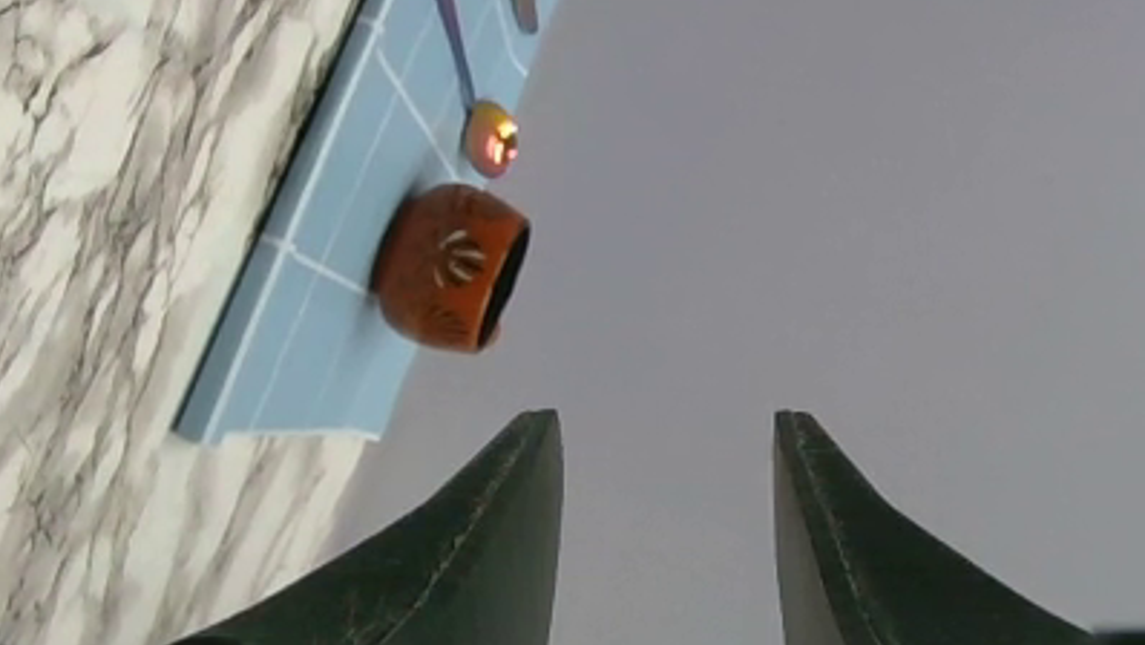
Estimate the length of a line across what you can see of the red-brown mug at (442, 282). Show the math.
Physical span ~ 7.9 cm
Opposite edges: (419, 340), (480, 188)
Apparent span = sqrt((480 - 419)**2 + (340 - 188)**2) = 164 px
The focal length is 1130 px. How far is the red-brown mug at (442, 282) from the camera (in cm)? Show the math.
Distance = focal length * physical span / apparent span = 1130 * 7.9 / 164 = 54.4 cm
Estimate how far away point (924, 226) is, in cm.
74.5
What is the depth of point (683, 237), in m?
0.74
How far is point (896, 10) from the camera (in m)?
0.76
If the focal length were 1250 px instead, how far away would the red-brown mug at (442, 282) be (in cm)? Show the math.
Distance = focal length * physical span / apparent span = 1250 * 7.9 / 164 = 60.2 cm
